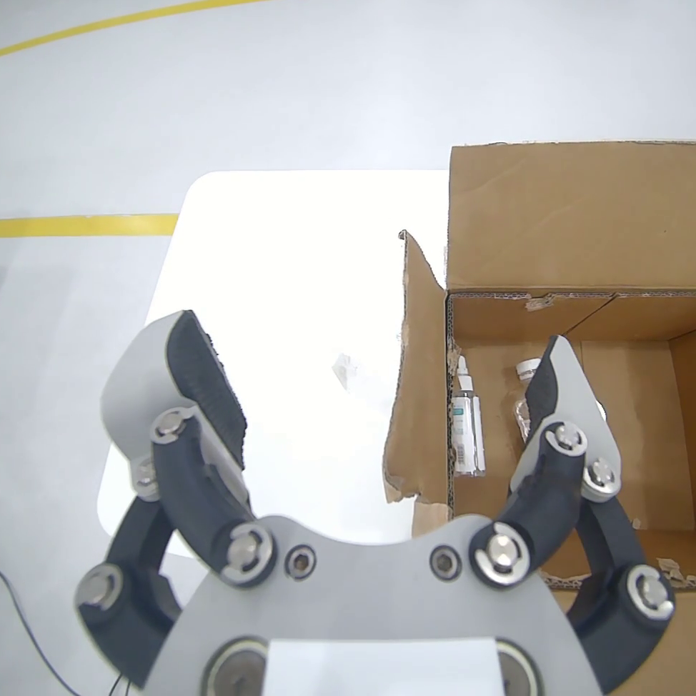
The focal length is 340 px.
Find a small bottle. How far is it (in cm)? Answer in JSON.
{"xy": [466, 409], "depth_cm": 40.0}
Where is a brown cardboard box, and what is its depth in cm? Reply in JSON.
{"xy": [661, 256], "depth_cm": 28.0}
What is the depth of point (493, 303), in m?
0.337
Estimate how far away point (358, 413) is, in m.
0.452
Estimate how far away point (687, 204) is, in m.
0.258
